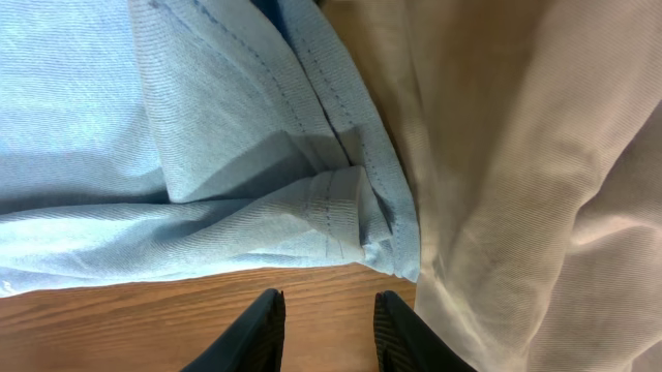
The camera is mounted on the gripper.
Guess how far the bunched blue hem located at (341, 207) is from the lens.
105 mm
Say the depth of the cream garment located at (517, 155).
77 mm
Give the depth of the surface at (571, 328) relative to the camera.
104 mm
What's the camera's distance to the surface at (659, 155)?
81 mm
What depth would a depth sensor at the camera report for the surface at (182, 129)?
106 mm
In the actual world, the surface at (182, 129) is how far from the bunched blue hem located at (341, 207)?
56 mm
